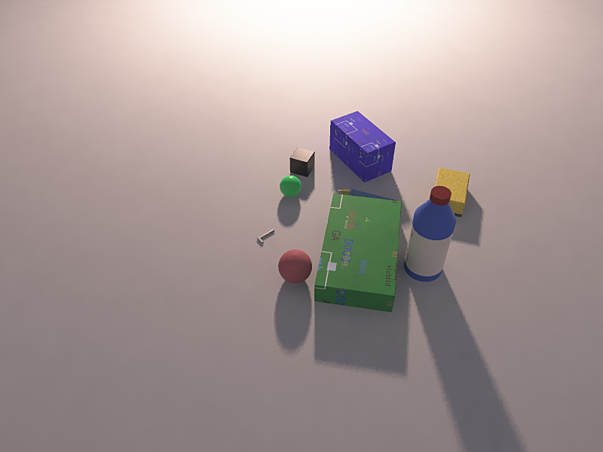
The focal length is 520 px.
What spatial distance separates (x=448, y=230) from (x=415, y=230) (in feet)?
0.167

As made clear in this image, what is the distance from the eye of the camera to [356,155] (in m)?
1.040

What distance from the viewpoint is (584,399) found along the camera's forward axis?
28.63 inches

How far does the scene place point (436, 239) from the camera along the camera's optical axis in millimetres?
799

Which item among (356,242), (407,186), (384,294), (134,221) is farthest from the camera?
(407,186)

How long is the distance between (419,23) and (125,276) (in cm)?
116.8

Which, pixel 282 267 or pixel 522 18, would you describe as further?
pixel 522 18

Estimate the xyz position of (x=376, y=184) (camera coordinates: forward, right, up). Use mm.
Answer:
(1049, 152, 83)

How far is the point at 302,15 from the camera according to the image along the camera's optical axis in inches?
63.19

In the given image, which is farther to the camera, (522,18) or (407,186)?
(522,18)

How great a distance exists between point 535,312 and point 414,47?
35.33 inches

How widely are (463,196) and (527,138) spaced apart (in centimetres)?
30.6

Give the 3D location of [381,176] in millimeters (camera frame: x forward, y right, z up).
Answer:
(1067, 166, 102)

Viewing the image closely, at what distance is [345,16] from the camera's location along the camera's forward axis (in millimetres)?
1594

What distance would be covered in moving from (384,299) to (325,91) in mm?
668

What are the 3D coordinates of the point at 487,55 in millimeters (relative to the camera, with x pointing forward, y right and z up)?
(1417, 509, 468)

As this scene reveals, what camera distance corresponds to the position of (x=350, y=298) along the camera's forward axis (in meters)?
0.825

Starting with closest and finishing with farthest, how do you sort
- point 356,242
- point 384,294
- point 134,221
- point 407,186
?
point 384,294
point 356,242
point 134,221
point 407,186

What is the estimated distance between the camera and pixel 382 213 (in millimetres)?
928

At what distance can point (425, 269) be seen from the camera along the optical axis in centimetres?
85.2

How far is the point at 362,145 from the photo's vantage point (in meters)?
1.018

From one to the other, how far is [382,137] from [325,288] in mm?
372
